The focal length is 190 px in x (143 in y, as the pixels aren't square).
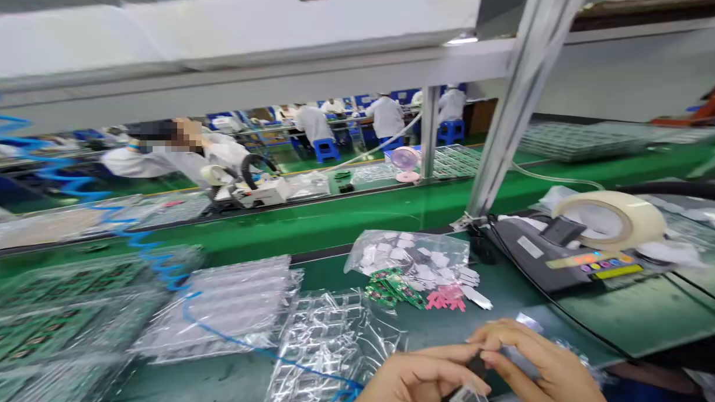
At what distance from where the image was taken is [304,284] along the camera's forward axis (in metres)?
0.707

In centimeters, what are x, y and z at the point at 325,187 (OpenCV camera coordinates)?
(-14.3, -8.4, 90.2)

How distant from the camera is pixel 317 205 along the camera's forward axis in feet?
2.971

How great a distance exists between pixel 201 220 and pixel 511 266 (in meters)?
1.123

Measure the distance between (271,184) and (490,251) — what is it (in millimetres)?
823

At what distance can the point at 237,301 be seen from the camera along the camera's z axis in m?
0.413

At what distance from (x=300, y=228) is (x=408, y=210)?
54.4 cm

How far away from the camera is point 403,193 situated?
84.8 centimetres

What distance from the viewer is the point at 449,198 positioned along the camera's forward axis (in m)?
0.846

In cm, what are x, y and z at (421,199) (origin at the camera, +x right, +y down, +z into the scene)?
(31.4, -1.2, 86.3)

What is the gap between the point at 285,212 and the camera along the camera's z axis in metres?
0.917

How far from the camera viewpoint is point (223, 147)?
1094mm

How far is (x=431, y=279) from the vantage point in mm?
381

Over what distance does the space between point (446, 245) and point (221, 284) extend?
537 millimetres

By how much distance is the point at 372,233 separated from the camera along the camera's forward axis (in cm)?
53.9

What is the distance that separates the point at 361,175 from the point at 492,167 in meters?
0.691

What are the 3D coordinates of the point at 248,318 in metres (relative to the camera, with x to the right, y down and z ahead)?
(-0.200, 0.292, 0.376)
